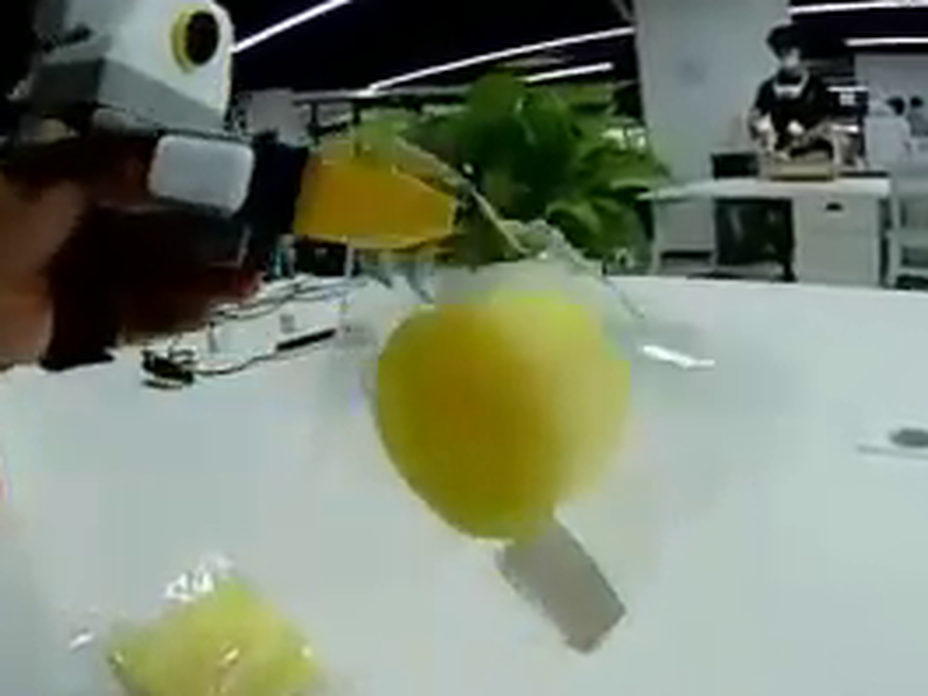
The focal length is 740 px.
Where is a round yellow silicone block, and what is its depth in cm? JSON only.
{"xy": [502, 389], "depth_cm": 20.2}
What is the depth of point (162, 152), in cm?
19.9
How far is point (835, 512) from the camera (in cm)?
46.2
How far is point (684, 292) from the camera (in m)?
1.199
